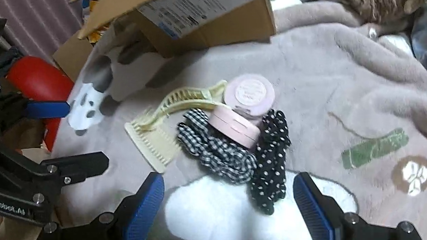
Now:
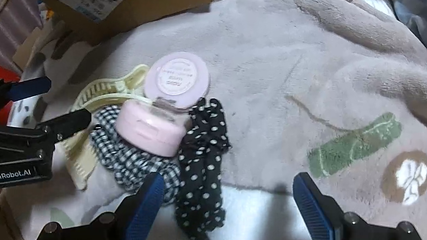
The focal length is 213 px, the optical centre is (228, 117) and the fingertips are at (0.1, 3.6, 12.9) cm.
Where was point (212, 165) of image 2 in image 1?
[281, 154]
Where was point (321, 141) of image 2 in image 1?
[351, 145]
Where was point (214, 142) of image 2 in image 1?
[282, 139]
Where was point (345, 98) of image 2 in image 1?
[368, 116]
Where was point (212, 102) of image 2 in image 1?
[279, 113]
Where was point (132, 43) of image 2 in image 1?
[209, 62]
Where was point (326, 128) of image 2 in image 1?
[354, 136]
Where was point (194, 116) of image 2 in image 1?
[268, 121]
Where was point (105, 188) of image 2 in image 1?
[186, 172]
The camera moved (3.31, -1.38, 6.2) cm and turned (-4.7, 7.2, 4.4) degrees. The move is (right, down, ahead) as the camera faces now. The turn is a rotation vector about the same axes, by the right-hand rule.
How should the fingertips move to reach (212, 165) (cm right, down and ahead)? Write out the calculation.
In image 1: (281, 154)
Lens distortion: small
Corrected for the turn = (281, 154) rotated by (4.7, -7.2, -4.4) degrees = (255, 133)
Parallax in x = 255 - 212 = 43 px
Pixels from centre = 255 - 228 = 27 px
Depth = (focal length * move right - pixels from centre * move ahead) / parallax = (213 * 3.31 - 27 * 6.2) / 43 = (705.03 - 167.4) / 43 = 537.63 / 43 = 12.5 cm
Right of the camera = (x - centre x) * depth / focal length = (212 - 228) * 12.5 / 213 = -0.9 cm
Down from the camera = (y - centre y) * depth / focal length = (165 - 117) * 12.5 / 213 = 2.8 cm
From the fingertips = (right, down, depth) - fingertips = (-0.9, 2.8, 12.5) - (0.1, 3.6, 12.9) = (-1.0, -0.8, -0.4) cm
Between the fingers? yes
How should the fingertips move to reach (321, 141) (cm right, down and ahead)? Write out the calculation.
In image 1: (351, 145)
Lens distortion: too large to triangulate
Depth ~ 13.5 cm
Right of the camera ~ 6.4 cm
Down from the camera ~ 1.6 cm
From the fingertips = (right, down, depth) - fingertips = (6.4, 1.6, 13.5) - (0.1, 3.6, 12.9) = (6.3, -2.0, 0.6) cm
Between the fingers? no
